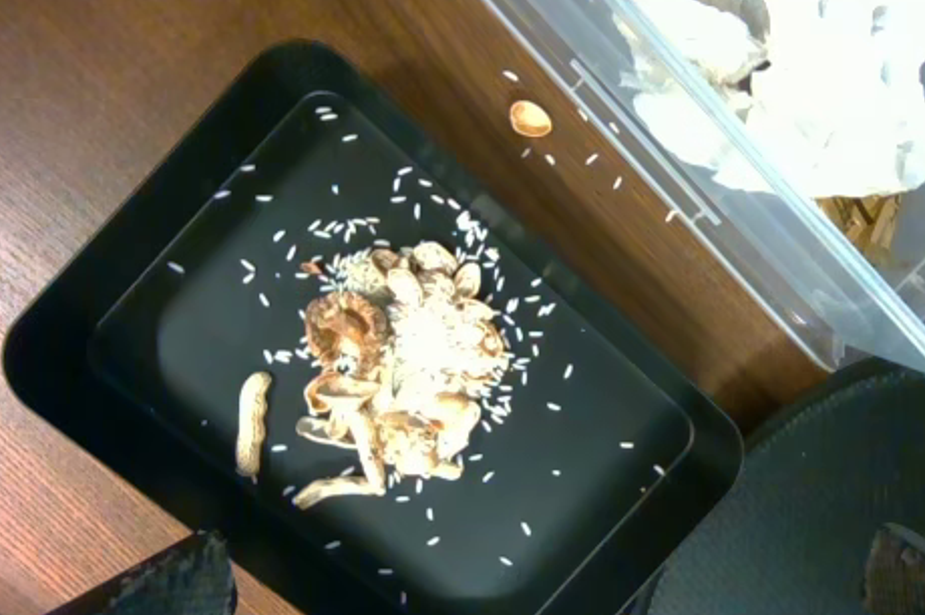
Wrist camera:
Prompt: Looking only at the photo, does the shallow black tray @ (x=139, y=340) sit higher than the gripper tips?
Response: yes

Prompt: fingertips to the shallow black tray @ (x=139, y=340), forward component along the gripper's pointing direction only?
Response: 19.3 cm

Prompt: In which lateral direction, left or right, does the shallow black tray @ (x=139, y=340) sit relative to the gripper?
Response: left

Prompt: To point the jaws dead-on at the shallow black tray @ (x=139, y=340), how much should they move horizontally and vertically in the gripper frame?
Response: left by 18.9 cm, down by 6.0 cm

